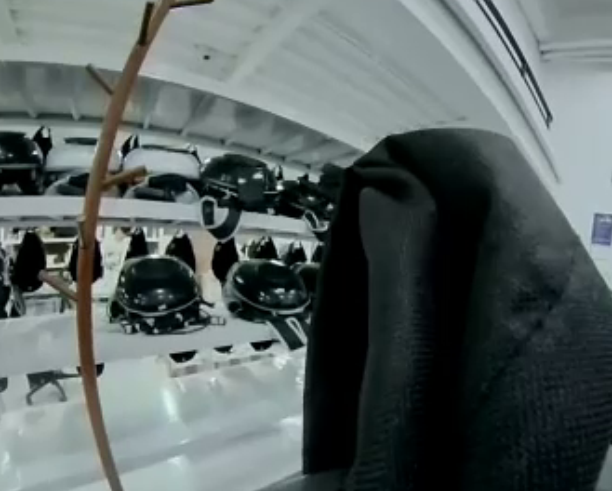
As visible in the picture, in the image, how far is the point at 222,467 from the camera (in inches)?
53.04

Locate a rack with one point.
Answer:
[105, 320]

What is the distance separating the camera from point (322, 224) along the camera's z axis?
125.5 centimetres

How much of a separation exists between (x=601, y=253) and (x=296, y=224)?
4109 millimetres

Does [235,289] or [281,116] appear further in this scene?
[235,289]

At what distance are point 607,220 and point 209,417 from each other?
4.74 m

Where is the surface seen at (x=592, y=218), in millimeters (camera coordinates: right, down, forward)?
(3750, -642, 2590)

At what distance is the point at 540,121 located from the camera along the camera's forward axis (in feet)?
7.77

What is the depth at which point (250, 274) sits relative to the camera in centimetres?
133.7

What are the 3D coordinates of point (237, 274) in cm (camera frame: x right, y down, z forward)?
(-31.9, 12.6, 137.7)

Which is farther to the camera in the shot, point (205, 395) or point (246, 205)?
point (205, 395)

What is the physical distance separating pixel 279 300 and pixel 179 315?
1.313 feet

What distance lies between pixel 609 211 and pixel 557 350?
457.2cm

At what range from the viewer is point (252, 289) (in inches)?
50.79

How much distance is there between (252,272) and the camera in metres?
1.34

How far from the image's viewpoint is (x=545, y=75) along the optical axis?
3.11m

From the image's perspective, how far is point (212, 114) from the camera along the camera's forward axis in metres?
1.25

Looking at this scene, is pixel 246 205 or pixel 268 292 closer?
pixel 246 205
